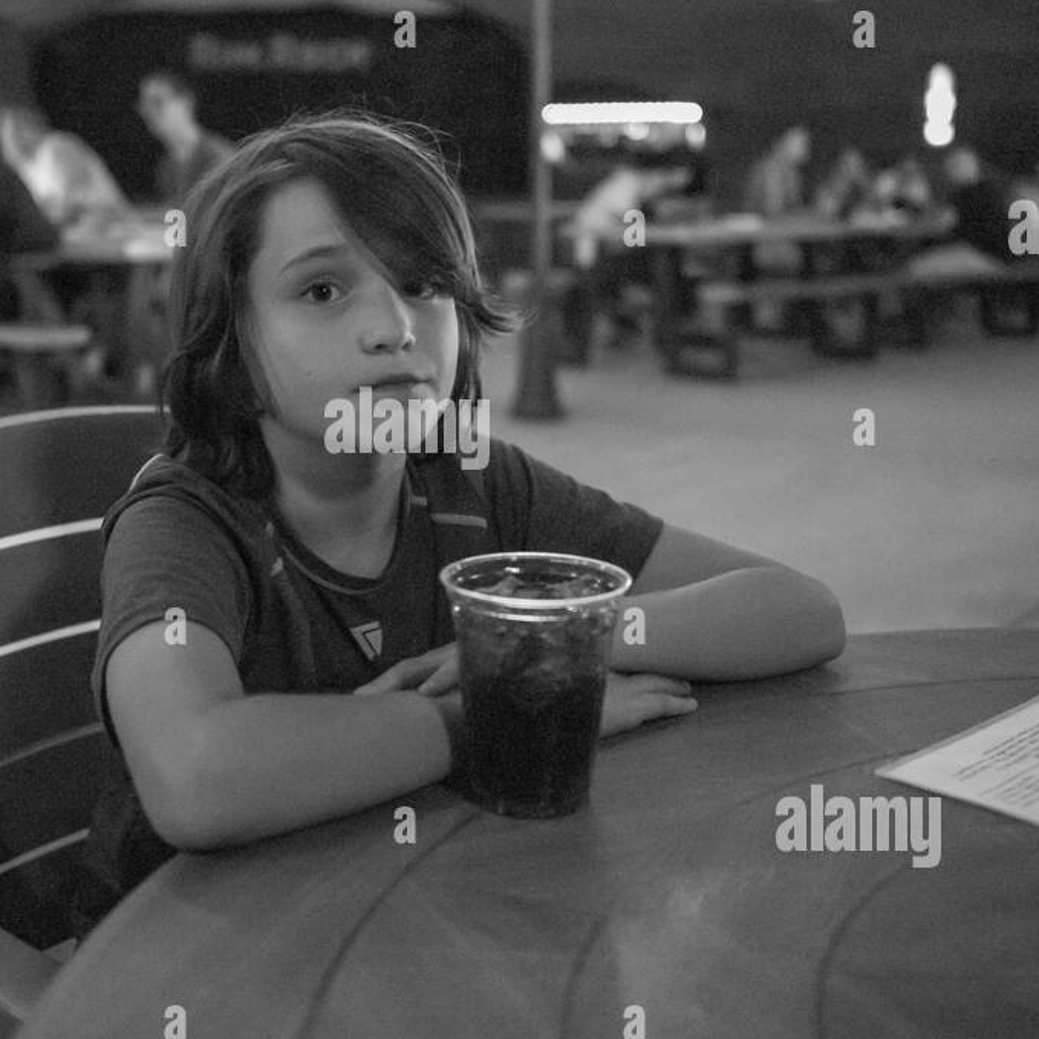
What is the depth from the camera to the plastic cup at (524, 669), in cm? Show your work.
Opposite edges: (536, 552), (536, 820)
Actual size across the view ≈ 15.9 cm
Apparent size = 820 − 552 = 268 px
Focal length ≈ 1440 px
Distance = focal length × actual size / apparent size = 1440 × 15.9 / 268 = 85.4 cm
